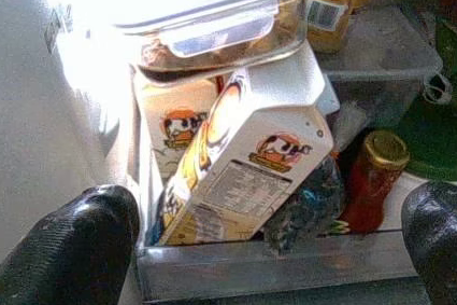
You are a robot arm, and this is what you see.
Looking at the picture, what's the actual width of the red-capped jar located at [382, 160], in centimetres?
Roughly 3.5 centimetres.
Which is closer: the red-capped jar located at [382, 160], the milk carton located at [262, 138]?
The milk carton.
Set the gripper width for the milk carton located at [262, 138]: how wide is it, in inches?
Roughly 3.4 inches.
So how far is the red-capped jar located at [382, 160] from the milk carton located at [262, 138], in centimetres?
Roughly 10.7 centimetres.
